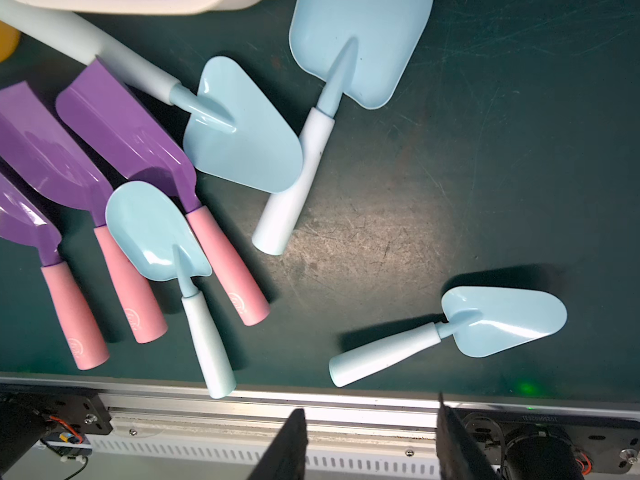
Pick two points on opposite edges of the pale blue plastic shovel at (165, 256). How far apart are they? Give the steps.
Actual span: about 16.5 cm
Endpoints: (122, 185), (227, 357)
Span in the image = sqrt((227 - 122)^2 + (357 - 185)^2) = 202 px
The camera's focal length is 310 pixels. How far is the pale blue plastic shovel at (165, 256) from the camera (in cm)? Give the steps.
Distance = focal length * actual span / span in the image = 310 * 16.5 / 202 = 25.3 cm
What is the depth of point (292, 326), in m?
0.295
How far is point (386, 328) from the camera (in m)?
0.285
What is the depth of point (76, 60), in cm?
21.0
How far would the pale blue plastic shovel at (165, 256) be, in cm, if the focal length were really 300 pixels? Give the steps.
Distance = focal length * actual span / span in the image = 300 * 16.5 / 202 = 24.5 cm
